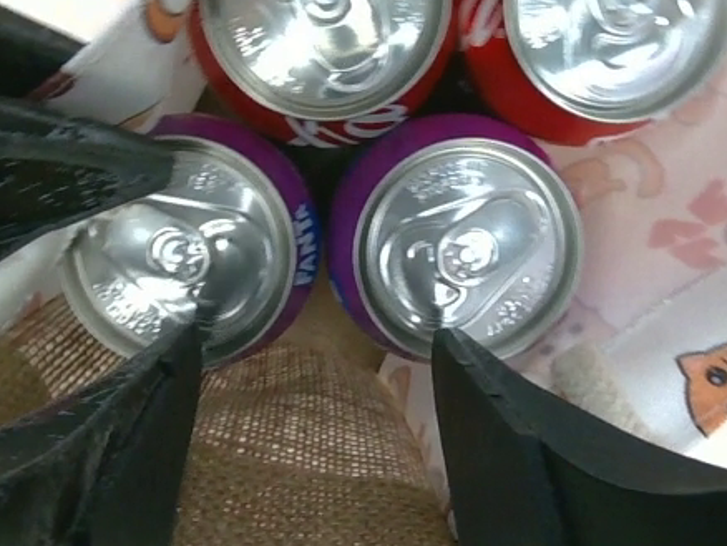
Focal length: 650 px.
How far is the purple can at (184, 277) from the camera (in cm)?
14.1
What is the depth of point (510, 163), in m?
0.15
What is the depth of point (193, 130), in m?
0.14
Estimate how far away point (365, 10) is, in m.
0.14
